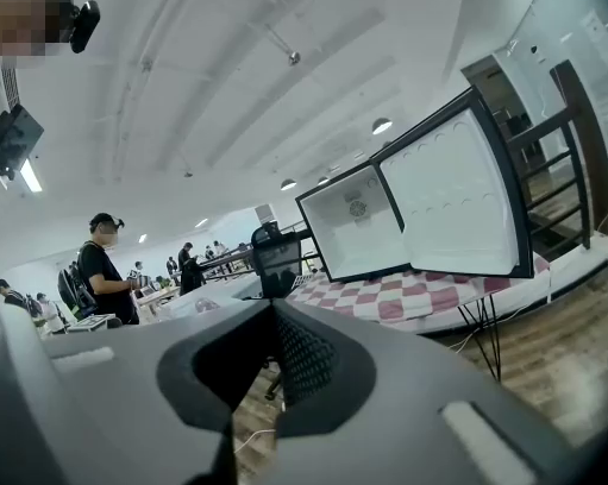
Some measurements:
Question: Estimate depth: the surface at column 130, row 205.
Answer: It's about 10.7 ft away.

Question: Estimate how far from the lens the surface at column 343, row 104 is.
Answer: Around 11.8 ft.

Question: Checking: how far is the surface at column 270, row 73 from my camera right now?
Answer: It's roughly 7.5 ft from the lens.

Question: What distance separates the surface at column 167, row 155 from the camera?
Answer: About 9.7 ft.

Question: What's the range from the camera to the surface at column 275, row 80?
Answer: Close to 8.1 ft.

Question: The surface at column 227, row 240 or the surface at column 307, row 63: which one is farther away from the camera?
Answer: The farther one is the surface at column 227, row 240.

